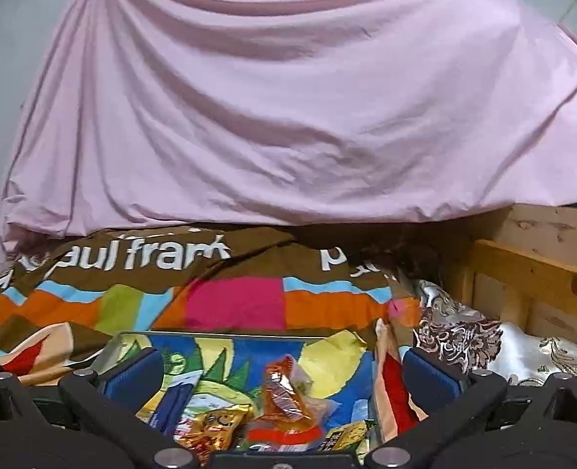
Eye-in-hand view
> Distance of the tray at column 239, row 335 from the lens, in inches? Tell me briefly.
I'd say 18.8 in.
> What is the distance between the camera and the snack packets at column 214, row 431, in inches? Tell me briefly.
Looks like 12.2 in.
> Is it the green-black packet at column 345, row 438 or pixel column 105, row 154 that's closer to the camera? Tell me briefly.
That would be the green-black packet at column 345, row 438.
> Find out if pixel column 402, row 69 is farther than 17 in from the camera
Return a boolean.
true
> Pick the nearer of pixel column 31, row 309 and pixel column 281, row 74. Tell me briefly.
Pixel column 31, row 309 is nearer.
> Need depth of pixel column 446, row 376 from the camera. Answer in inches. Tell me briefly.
Close to 3.8 in.
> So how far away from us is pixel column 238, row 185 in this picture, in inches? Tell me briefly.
Pixel column 238, row 185 sits about 26.7 in away.
